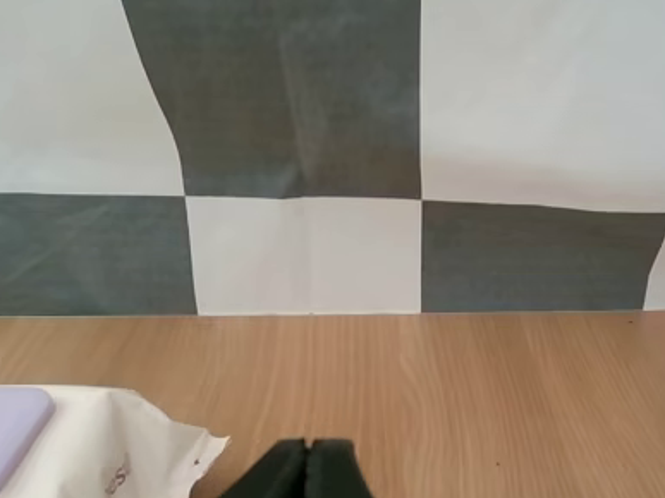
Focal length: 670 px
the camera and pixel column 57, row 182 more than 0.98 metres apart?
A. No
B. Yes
A
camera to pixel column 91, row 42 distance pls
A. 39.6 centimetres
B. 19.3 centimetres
A
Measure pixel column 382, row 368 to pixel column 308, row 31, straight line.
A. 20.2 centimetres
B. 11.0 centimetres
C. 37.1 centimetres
A
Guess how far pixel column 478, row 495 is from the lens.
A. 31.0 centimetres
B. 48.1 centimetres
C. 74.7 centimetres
A
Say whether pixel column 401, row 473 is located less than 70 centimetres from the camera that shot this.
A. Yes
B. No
A
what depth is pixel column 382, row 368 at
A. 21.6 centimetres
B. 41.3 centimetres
B
